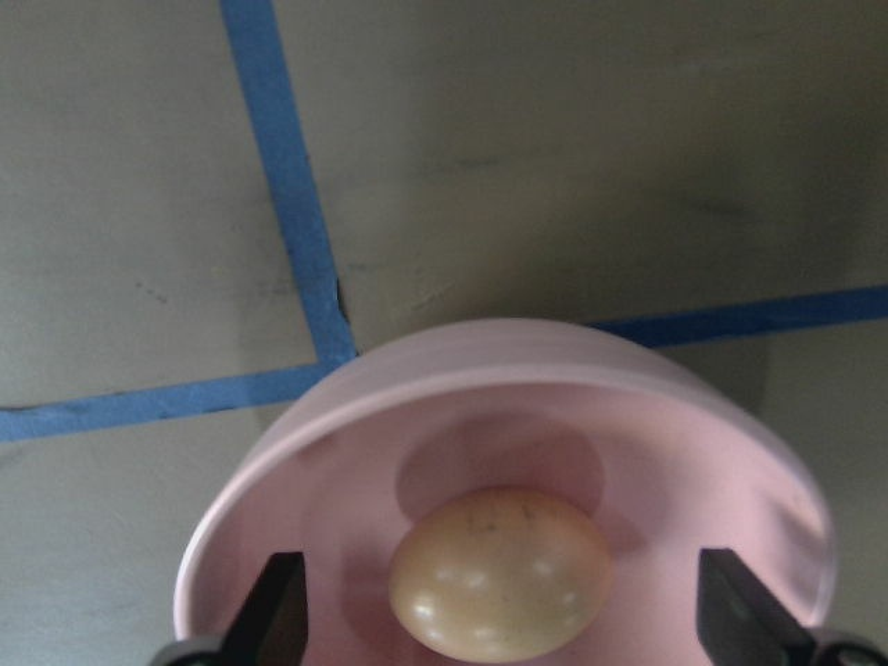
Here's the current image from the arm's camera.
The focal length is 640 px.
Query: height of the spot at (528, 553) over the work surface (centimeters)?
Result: 3.3 cm
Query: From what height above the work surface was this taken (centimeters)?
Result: 14.0 cm
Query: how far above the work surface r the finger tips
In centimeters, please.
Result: 3.0 cm
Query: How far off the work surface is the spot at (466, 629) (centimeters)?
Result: 4.0 cm
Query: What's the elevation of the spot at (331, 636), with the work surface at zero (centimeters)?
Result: 3.1 cm
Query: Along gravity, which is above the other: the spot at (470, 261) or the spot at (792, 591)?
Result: the spot at (792, 591)
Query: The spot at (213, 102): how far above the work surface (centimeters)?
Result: 0.0 cm
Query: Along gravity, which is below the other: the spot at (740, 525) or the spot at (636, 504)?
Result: the spot at (636, 504)
